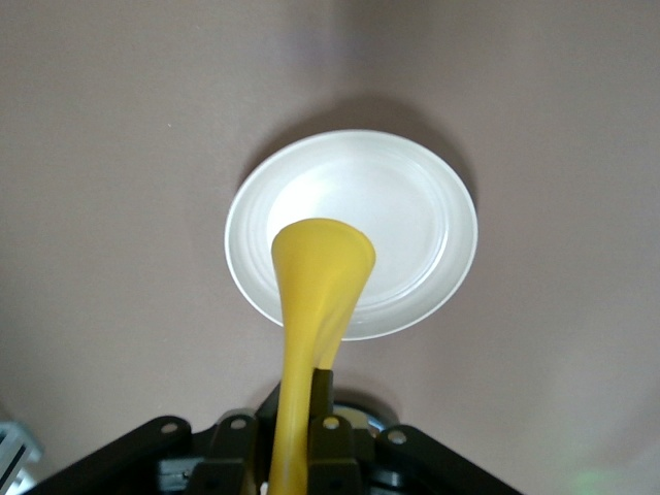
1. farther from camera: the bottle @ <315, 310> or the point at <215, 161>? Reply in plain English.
Between the bottle @ <315, 310> and the point at <215, 161>, the one lying at greater depth is the point at <215, 161>.
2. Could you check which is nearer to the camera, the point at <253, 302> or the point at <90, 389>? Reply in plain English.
Weighing the point at <253, 302> against the point at <90, 389> for camera distance, the nearer is the point at <253, 302>.
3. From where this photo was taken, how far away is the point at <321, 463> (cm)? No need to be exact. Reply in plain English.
The range from the camera to the point at <321, 463> is 9 centimeters.
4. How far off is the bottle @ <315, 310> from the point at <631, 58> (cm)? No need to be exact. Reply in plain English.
The vector from the point at <631, 58> to the bottle @ <315, 310> has a length of 28 centimeters.
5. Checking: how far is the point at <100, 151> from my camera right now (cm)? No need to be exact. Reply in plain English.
The camera is separated from the point at <100, 151> by 29 centimeters.
